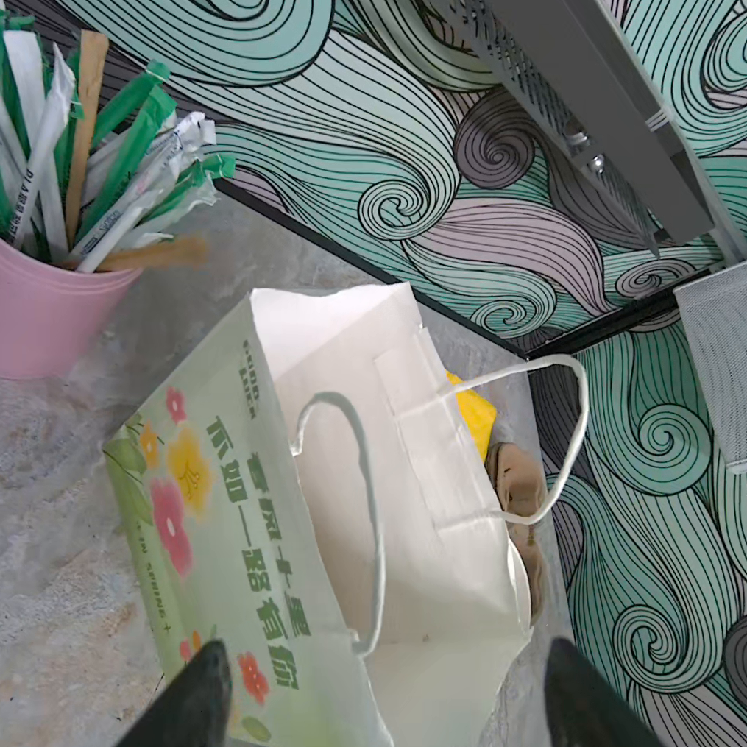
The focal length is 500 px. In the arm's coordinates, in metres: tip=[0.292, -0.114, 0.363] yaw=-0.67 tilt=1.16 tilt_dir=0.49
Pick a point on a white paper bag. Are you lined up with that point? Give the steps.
White paper bag: pixel (227, 519)
Spot straight below the gripper: (21, 678)
Error right in the picture ≈ 0.047 m
Error up in the picture ≈ 0.070 m
Picture right, in the arm's axes = (cos(yaw), sin(yaw)) = (cos(-0.67), sin(-0.67)) = (0.784, -0.621)
Picture up, in the arm's axes = (-sin(yaw), cos(yaw)) = (0.621, 0.784)
Move = error right × picture right + error up × picture up = 0.047 × (0.784, -0.621) + 0.070 × (0.621, 0.784) = (0.080, 0.026) m
Target = tip + move = (0.292, -0.114) + (0.080, 0.026) = (0.372, -0.088) m
Length of the move = √(0.080² + 0.026²) = 0.084 m
Lined up (within 0.02 m)? 0.084 ≥ 0.02, so no
